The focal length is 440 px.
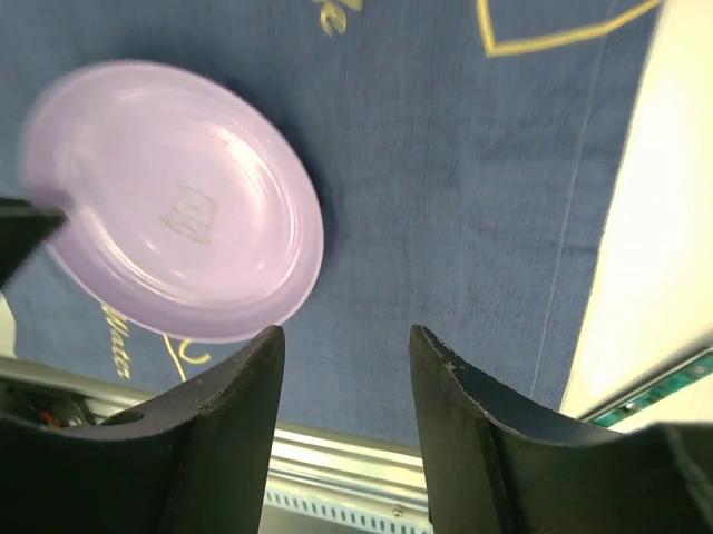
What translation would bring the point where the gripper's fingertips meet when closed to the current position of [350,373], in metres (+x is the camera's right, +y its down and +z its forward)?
(-0.001, 0.063, 0.204)

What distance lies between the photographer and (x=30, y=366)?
0.51m

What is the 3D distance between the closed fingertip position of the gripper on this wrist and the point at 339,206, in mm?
148

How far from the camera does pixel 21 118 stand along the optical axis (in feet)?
1.08

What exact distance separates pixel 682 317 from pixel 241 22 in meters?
0.31

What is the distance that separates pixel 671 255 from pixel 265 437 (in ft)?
0.78

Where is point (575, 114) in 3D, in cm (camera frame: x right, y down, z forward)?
(11.0, -7.9, 21.7)

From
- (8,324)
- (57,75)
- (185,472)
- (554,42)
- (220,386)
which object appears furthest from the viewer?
(8,324)

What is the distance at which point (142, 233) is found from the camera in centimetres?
34.3

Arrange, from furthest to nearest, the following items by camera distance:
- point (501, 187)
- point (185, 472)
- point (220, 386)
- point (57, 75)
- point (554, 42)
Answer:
point (57, 75) > point (501, 187) > point (554, 42) > point (220, 386) > point (185, 472)

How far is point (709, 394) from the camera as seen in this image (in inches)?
10.67

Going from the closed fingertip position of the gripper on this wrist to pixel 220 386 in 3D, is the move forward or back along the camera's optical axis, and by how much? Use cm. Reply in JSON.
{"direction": "back", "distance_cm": 5.9}

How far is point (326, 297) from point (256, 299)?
0.06 metres

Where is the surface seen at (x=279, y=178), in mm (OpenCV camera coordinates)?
(-49, -59, 279)

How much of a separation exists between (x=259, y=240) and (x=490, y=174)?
16.4 centimetres

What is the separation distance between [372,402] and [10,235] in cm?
27.9

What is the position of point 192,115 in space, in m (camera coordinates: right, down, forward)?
(-0.105, -0.100, 0.278)

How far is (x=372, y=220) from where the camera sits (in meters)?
0.28

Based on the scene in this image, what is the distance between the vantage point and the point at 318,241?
281 mm

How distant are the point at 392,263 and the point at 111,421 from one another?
232 mm

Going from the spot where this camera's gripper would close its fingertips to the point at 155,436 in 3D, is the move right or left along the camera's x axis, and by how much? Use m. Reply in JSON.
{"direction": "left", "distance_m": 0.022}

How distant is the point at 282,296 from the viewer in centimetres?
31.5

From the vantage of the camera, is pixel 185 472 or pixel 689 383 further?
pixel 689 383

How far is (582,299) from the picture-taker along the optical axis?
26.3cm

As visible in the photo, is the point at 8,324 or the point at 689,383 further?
the point at 8,324

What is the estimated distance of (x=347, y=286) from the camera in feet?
1.02

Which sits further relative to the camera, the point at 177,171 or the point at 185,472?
the point at 177,171
